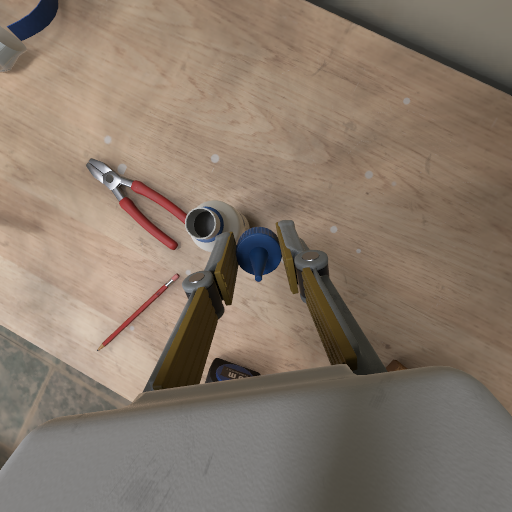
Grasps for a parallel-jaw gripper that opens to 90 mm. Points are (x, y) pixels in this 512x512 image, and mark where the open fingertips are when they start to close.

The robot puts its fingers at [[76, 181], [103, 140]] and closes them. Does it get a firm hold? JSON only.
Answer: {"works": false, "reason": "slips"}

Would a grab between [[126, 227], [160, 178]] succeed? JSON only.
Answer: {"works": true}

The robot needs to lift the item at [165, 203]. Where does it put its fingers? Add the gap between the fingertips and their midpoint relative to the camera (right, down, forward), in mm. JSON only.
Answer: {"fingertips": [[125, 219], [153, 179]], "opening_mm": 71, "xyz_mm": [-168, -80, 354]}

